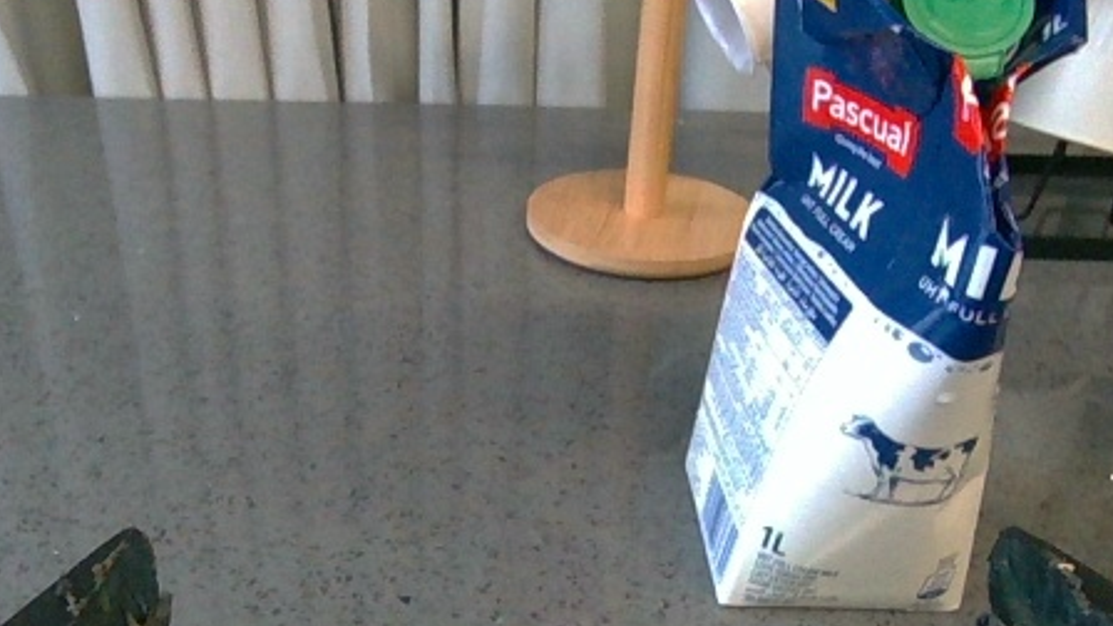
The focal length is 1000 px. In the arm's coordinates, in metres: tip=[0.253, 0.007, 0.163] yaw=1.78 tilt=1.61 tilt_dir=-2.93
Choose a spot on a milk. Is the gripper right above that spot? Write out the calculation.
Milk: at (878, 247)
Going straight down, the gripper lands: below the picture
Offset right in the picture ≈ 0.093 m
Offset up in the picture ≈ 0.146 m
Picture right, in the arm's axes = (cos(yaw), sin(yaw)) = (cos(1.78), sin(1.78)) = (-0.208, 0.978)
Picture up, in the arm's axes = (-sin(yaw), cos(yaw)) = (-0.978, -0.208)
Move = offset right · picture right + offset up · picture up = 0.093 · (-0.208, 0.978) + 0.146 · (-0.978, -0.208) = (-0.162, 0.061) m
Goal = tip + move = (0.253, 0.007) + (-0.162, 0.061) = (0.091, 0.068) m
Length of the move = √((-0.162)² + 0.061²) = 0.173 m
Lined up (within 0.02 m)? 0.173 ≥ 0.02, so no
